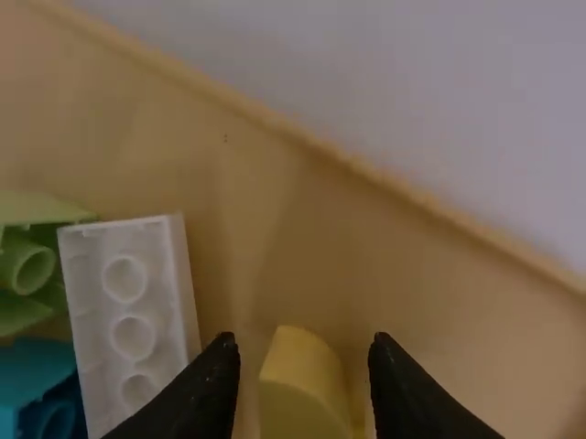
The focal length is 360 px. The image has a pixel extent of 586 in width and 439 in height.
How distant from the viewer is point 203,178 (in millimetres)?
102

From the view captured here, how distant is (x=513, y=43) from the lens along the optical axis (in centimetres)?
9.3

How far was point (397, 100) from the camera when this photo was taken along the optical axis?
9.7 cm

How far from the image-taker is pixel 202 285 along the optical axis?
0.345 ft

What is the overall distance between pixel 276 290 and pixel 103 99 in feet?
0.248

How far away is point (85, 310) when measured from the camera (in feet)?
0.309

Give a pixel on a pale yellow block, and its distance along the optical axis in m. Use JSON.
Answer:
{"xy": [301, 385], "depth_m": 0.075}

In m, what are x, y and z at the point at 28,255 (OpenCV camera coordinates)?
(-0.066, 0.008, 0.086)

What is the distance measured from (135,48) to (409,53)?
0.253 feet

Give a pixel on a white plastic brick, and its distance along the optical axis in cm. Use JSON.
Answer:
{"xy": [133, 311], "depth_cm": 9.4}

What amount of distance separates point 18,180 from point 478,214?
0.446 feet

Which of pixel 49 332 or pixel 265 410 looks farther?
pixel 49 332

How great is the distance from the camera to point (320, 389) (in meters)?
0.077

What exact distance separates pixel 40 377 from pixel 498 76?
0.478 ft

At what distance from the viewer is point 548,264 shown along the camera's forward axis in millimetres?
93

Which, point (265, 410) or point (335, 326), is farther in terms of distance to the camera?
point (335, 326)

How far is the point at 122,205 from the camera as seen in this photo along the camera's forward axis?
0.106 metres

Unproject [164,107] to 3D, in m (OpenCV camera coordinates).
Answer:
(-0.039, -0.033, 0.102)
